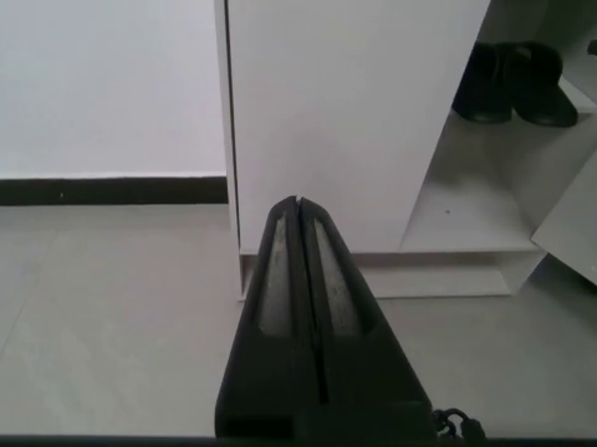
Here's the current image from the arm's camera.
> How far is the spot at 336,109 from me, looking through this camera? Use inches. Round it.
around 15in
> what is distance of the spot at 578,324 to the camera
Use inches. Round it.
around 24in
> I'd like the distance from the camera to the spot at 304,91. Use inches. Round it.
around 14in
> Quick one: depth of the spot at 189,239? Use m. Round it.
around 0.64m
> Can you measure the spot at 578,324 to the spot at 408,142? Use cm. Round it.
around 42cm
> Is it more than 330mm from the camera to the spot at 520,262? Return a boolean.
true
